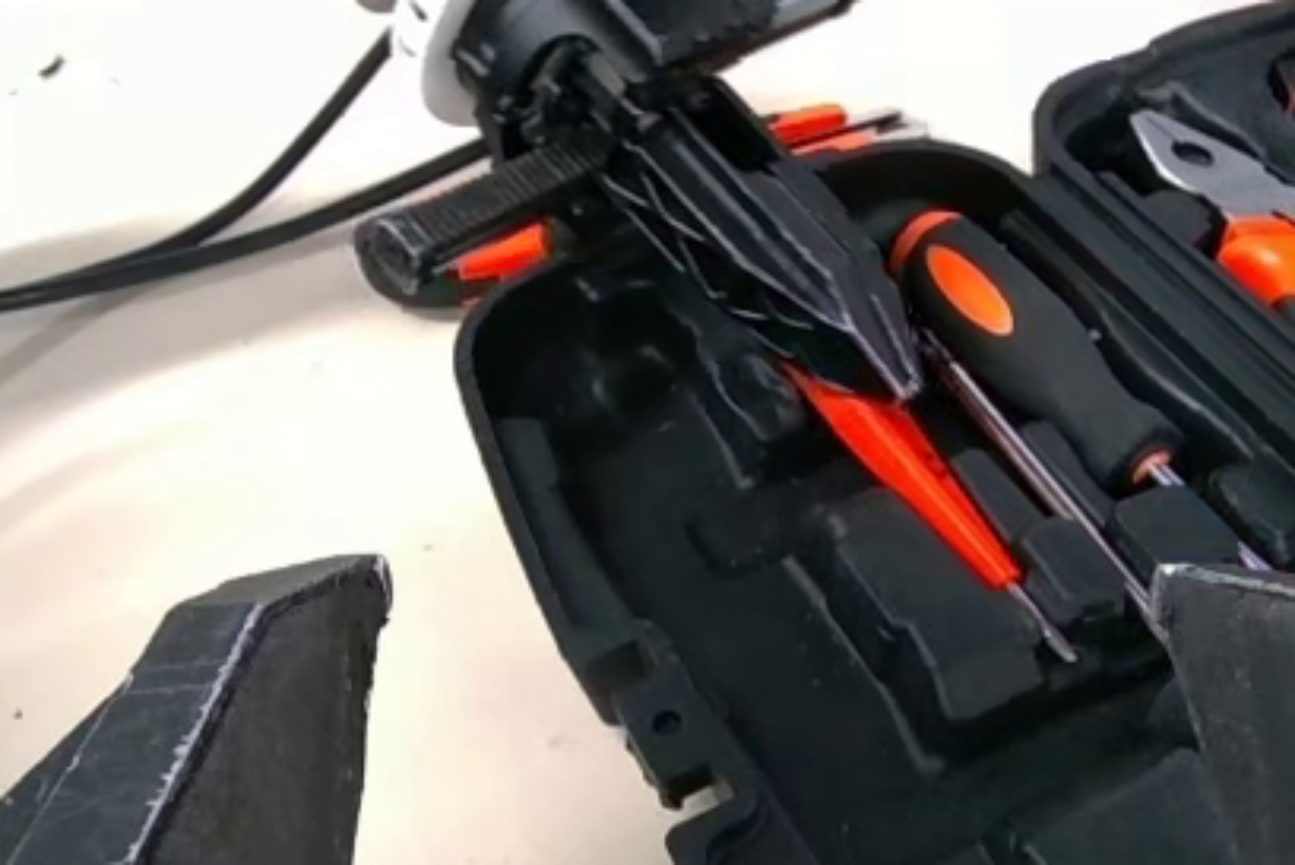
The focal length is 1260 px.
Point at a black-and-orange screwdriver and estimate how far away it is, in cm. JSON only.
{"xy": [1011, 331], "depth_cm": 26.1}
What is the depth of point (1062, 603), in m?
0.222
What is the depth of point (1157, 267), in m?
0.266
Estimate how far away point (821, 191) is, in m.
0.253
